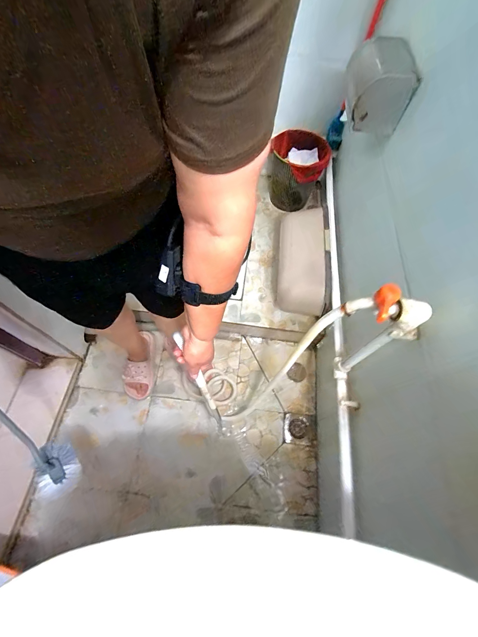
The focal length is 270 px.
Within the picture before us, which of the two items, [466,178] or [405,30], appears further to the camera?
[405,30]

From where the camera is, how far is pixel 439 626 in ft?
0.721

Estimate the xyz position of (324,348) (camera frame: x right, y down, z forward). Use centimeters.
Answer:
(33.2, 11.5, 105.4)

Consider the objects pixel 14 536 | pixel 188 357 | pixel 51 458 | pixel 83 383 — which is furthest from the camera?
pixel 83 383

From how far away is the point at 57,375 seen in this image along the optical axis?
37.03 inches

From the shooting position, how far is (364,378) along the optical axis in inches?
25.98

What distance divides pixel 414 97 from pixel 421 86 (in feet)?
0.063

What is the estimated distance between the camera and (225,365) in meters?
1.044

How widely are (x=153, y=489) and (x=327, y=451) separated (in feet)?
1.907

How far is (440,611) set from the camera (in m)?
0.216

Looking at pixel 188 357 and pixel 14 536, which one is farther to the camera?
pixel 14 536

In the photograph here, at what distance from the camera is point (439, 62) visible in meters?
0.531

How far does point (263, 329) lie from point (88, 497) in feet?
2.551

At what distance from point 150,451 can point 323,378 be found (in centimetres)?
65.5

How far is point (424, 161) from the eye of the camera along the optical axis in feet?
1.891

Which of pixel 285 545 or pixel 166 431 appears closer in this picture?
pixel 285 545

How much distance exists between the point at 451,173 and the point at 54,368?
1.212 m

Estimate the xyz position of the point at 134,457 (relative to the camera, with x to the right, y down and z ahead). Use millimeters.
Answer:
(-344, 457, 893)

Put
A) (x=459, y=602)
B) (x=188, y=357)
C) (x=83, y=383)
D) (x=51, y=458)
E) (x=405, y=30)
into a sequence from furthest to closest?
(x=83, y=383) > (x=405, y=30) > (x=51, y=458) > (x=188, y=357) > (x=459, y=602)

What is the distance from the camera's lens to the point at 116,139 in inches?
11.19

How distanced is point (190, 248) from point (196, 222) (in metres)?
0.034

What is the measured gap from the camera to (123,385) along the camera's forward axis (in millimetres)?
975

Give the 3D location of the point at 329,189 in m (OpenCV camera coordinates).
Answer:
(0.344, -0.491, 1.035)
